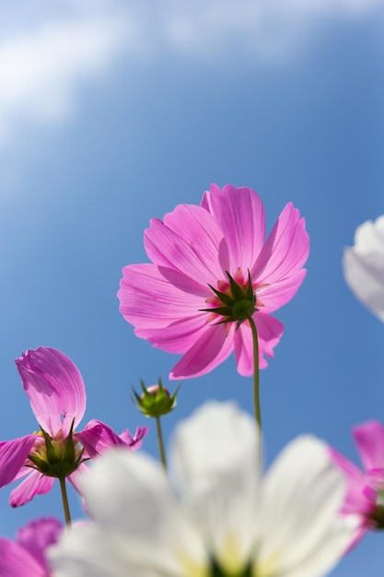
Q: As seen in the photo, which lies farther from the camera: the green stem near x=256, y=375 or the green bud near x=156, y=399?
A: green bud
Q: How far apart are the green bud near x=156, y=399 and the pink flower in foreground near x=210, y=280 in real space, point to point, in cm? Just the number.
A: 5.4
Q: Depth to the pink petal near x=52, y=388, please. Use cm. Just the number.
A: 42.3
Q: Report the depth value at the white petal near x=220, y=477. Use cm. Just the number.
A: 24.8
